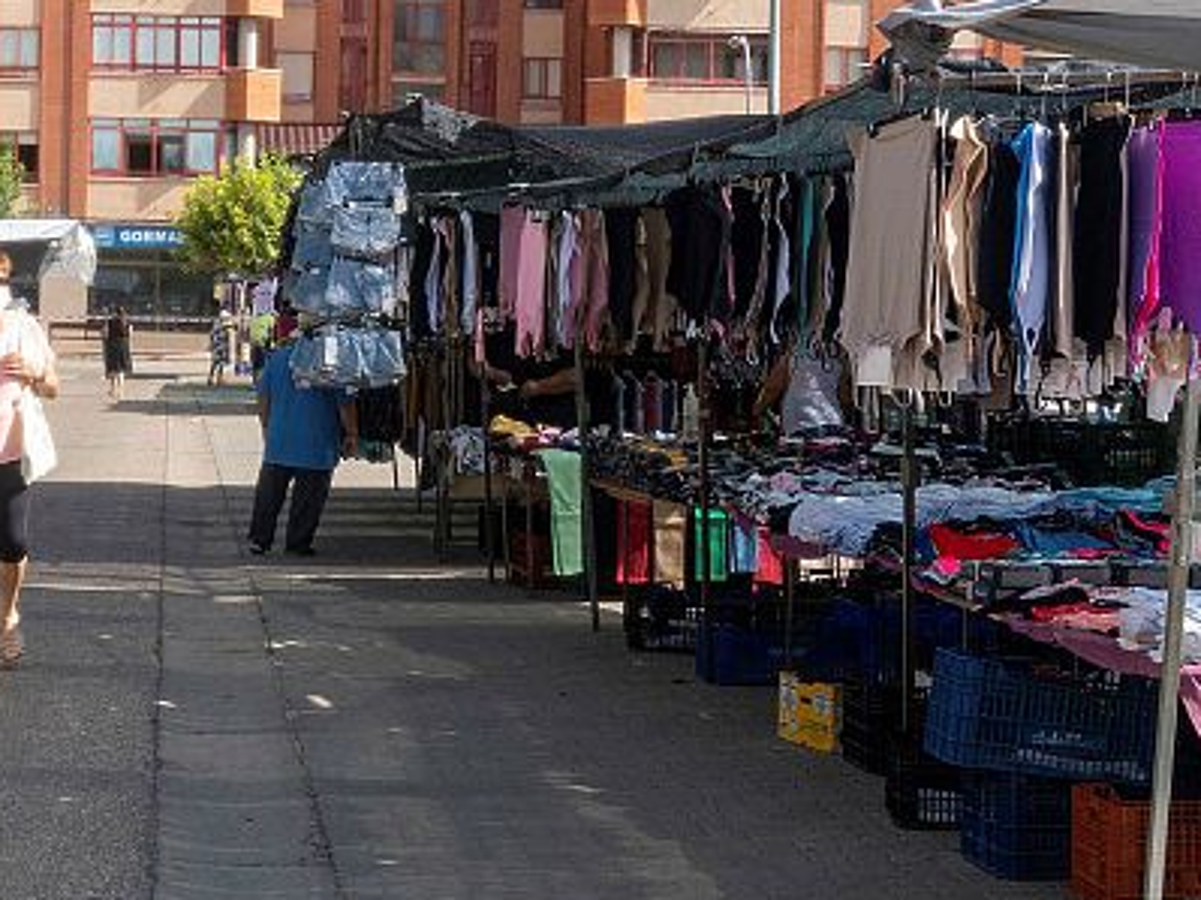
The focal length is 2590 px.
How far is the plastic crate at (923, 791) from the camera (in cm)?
916.4
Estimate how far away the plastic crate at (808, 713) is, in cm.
1081.2
